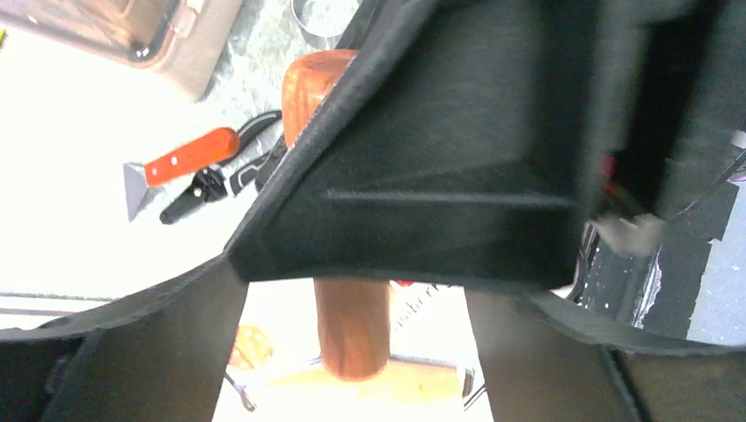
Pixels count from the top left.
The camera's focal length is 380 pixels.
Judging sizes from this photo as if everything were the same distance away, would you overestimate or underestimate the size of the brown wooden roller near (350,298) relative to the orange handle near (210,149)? overestimate
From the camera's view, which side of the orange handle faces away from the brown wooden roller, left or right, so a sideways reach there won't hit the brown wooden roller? left
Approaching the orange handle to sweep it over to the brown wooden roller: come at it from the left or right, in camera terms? left
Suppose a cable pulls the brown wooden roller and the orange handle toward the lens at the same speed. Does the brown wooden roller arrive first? yes
